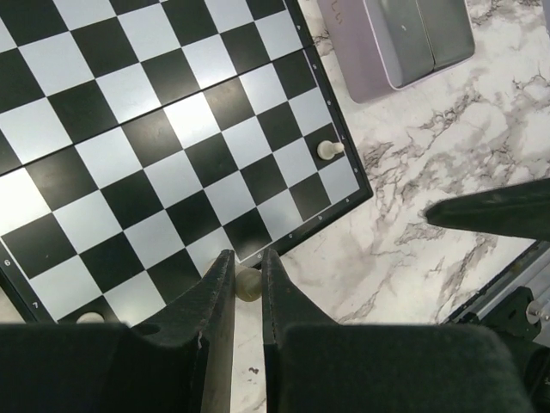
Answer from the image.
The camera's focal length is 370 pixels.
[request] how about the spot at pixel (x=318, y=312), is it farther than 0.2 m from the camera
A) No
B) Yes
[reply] A) No
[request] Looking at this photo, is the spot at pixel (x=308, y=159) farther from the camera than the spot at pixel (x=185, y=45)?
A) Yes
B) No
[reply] A) Yes
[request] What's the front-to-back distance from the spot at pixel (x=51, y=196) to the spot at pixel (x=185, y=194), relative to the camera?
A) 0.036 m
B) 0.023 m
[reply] A) 0.036 m
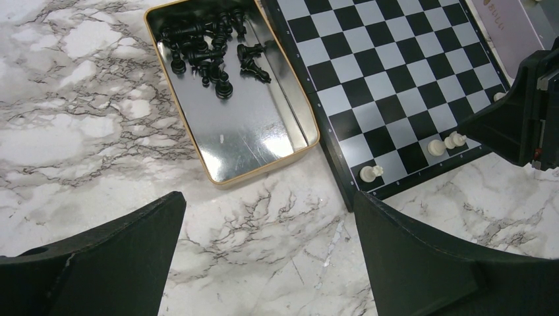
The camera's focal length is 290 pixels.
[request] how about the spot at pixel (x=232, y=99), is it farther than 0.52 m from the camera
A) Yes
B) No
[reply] B) No
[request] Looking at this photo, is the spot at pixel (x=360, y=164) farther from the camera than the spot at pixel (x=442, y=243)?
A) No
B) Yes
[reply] B) Yes
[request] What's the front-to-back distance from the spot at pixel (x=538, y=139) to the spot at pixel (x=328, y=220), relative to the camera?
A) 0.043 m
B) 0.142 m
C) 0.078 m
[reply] C) 0.078 m
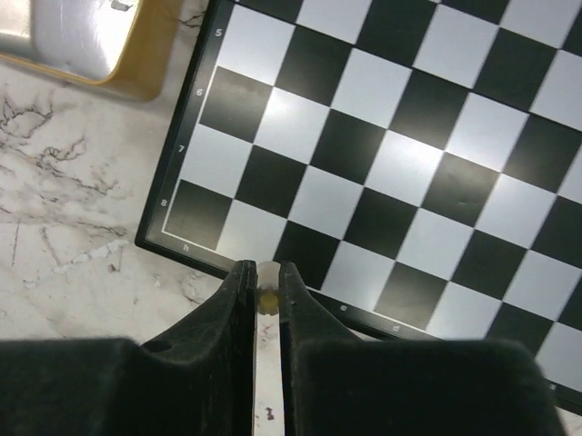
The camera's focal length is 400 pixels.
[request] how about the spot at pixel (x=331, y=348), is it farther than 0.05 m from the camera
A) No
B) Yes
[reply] A) No
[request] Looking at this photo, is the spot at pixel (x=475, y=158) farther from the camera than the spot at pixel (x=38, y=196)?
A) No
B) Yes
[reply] A) No
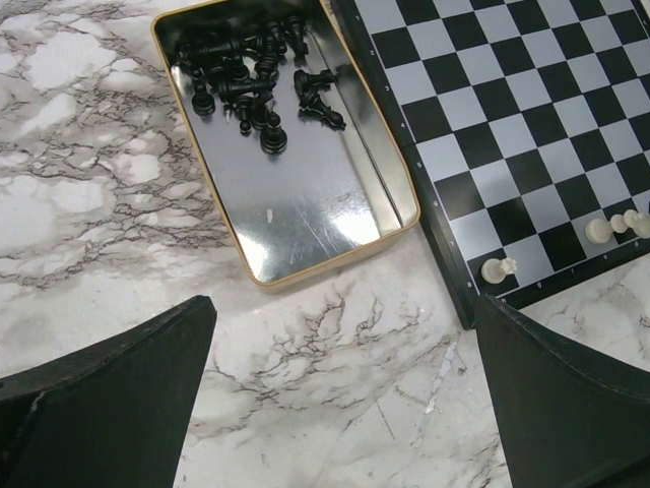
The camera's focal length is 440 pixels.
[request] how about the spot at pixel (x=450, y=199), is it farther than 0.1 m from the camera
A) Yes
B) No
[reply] A) Yes
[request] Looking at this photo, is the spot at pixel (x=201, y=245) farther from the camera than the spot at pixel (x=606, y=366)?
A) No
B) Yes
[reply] B) Yes
